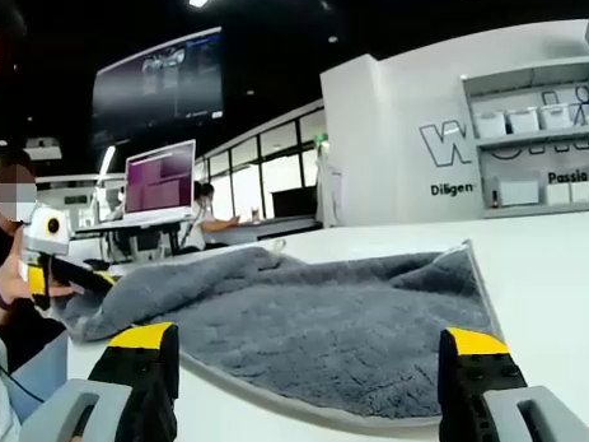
Which lies at a shorter distance from the camera: pixel (481, 83) or the wall screen at (157, 73)?
Between pixel (481, 83) and the wall screen at (157, 73), the one closer to the camera is the wall screen at (157, 73).
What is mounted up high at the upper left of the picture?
A large display screen
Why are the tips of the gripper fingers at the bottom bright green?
They're yellow, not green.
Next: the white lettered wall at (389, 145) or the monitor at (158, 178), which is closer to the camera?
Measured from the camera, the closer of the white lettered wall at (389, 145) and the monitor at (158, 178) is the monitor.
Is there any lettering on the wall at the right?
Yes, there is.
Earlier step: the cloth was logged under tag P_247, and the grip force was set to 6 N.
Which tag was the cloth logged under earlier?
P_247
